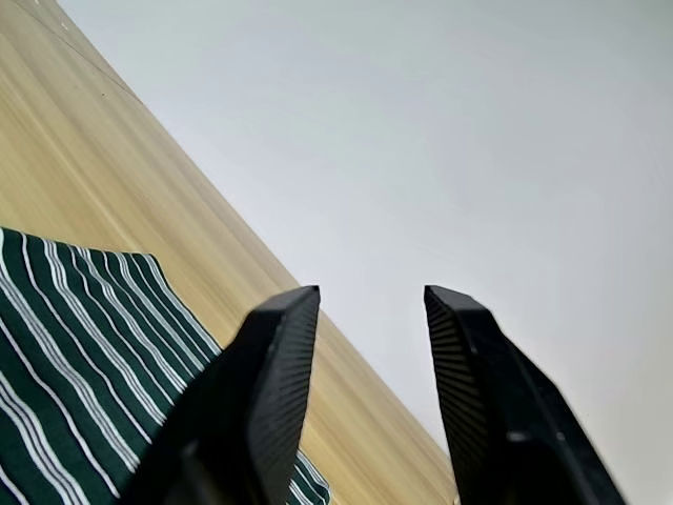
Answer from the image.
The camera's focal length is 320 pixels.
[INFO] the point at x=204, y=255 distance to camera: 43.6cm
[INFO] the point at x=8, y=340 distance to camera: 17.0cm
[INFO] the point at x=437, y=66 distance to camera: 56.0cm
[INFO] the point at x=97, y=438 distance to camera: 17.4cm
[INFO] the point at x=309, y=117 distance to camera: 60.3cm
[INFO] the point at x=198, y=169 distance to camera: 65.6cm
